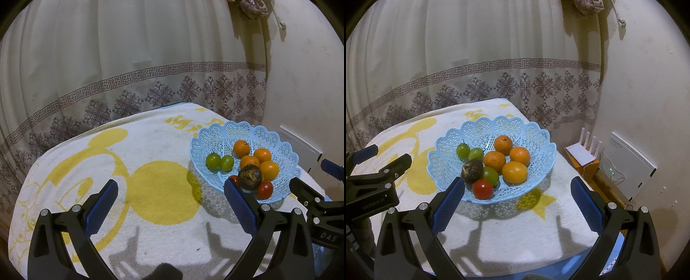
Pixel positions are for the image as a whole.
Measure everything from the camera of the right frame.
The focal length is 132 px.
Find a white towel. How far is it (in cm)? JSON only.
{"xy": [496, 226], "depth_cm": 15.1}
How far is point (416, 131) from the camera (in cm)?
39.9
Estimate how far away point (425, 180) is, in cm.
22.2
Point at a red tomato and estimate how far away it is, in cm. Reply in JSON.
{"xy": [483, 189], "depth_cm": 16.0}
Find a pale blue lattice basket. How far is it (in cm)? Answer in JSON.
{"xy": [539, 138], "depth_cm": 25.1}
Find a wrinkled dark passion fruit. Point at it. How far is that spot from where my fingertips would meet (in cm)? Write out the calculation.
Where the fingertips would meet: pixel (517, 177), depth ≈ 12.9 cm
Wrinkled dark passion fruit: pixel (471, 170), depth ≈ 17.2 cm
Ahead = object depth - fingertip depth = 17.2 - 12.9 = 4.3 cm
Right of the fingertips ≈ -6.2 cm
Down from the fingertips ≈ 0.4 cm
Total distance = sqrt(ahead^2 + right^2 + down^2) = sqrt(4.3^2 + (-6.2)^2 + 0.4^2) = 7.6 cm
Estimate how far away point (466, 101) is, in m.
0.63
